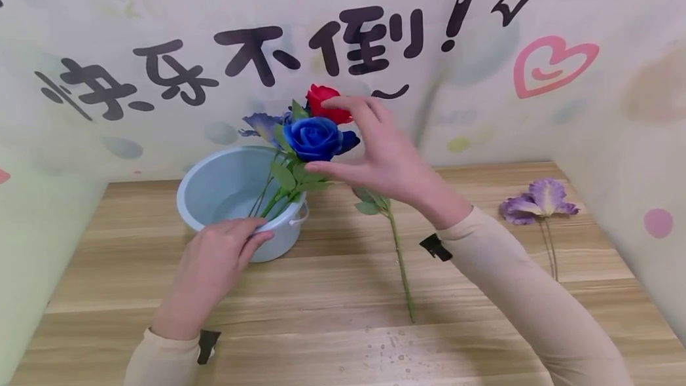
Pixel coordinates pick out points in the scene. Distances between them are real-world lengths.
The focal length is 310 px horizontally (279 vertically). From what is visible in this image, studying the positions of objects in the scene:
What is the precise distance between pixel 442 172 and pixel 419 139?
11.2 cm

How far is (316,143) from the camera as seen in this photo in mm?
372

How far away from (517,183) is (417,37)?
0.421 m

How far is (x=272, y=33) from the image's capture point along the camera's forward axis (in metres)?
0.422

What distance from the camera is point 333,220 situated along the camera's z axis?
0.626 metres

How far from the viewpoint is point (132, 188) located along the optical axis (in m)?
0.661

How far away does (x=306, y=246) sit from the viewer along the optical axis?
0.580 metres

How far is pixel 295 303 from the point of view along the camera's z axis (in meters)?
0.510

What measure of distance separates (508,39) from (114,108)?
2.014ft

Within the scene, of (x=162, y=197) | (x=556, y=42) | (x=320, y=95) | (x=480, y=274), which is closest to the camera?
(x=480, y=274)

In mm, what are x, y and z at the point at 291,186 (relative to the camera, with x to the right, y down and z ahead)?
(-74, -10, 441)

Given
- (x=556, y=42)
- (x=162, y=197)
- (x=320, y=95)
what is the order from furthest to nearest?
(x=162, y=197) → (x=556, y=42) → (x=320, y=95)

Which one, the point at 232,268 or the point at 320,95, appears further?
the point at 320,95

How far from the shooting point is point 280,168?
434 mm

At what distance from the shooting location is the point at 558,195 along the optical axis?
62.3cm

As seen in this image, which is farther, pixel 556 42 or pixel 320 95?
pixel 556 42

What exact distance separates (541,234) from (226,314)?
592mm

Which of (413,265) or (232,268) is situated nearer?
(232,268)

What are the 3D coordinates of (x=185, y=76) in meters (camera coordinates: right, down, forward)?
(-0.232, -0.188, 0.455)

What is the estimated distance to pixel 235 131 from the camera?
0.562 metres

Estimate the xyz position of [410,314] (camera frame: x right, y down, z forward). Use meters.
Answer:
(0.110, 0.219, 0.509)

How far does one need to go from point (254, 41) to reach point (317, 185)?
0.236 m

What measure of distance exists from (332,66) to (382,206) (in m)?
0.299
